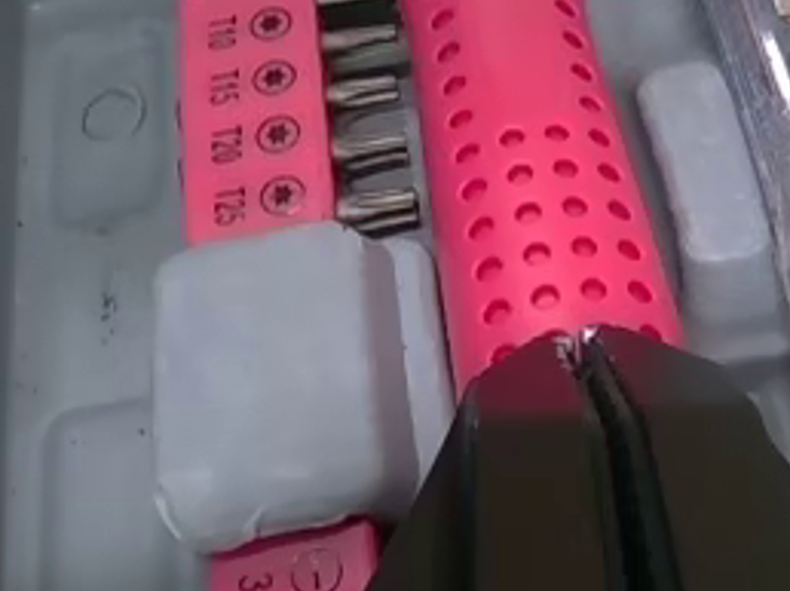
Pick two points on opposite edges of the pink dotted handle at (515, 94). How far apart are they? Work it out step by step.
True size ≈ 1.9 cm
Opposite edges: (424, 113), (605, 77)
Apparent size = sqrt((605 - 424)^2 + (113 - 77)^2) = 185 px
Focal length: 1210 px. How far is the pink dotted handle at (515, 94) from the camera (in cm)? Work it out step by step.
Distance = focal length * true size / apparent size = 1210 * 1.9 / 185 = 12.4 cm
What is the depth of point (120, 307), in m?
0.13
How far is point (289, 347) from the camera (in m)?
0.12
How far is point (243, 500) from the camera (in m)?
0.11
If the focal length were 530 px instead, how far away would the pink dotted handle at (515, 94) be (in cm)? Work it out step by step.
Distance = focal length * true size / apparent size = 530 * 1.9 / 185 = 5.4 cm
